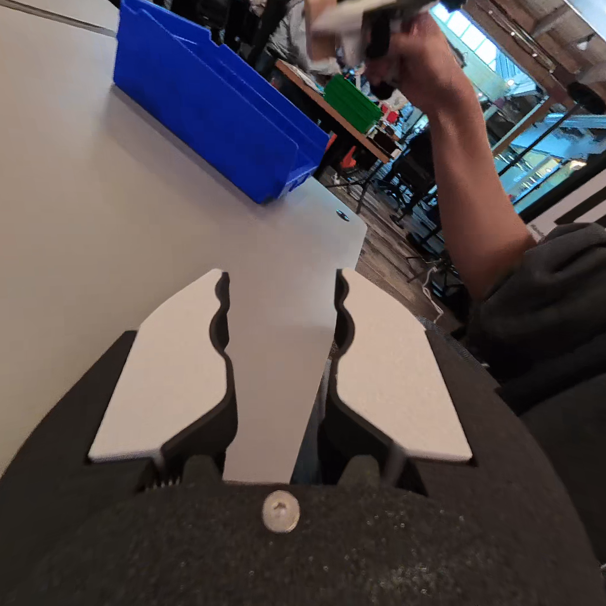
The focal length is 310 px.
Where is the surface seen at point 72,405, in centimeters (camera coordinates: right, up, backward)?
(-5.2, -2.3, -6.8)

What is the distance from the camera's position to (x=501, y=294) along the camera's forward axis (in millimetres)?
383

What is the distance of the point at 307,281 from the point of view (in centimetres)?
40.0

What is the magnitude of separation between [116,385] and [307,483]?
0.930 ft

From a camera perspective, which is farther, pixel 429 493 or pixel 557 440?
pixel 557 440

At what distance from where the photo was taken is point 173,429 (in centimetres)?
6.4

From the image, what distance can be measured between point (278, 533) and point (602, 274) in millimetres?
420

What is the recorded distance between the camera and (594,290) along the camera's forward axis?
33.1 centimetres

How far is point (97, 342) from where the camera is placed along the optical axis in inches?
7.49

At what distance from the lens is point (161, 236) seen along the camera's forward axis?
0.285 m

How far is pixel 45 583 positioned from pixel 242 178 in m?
0.449

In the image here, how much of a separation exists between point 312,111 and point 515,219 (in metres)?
1.577

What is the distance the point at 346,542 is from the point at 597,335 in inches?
15.93

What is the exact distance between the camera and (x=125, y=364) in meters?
0.078

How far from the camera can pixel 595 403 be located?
11.48 inches

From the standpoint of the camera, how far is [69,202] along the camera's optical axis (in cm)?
24.3

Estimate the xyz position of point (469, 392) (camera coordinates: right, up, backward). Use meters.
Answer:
(0.038, -0.021, -0.076)

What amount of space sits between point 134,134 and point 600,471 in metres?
0.565

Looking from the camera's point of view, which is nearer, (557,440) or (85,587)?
(85,587)

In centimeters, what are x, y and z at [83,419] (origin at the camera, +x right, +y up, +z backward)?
(-4.7, -2.5, -6.5)

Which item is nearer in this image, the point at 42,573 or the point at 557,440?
the point at 42,573
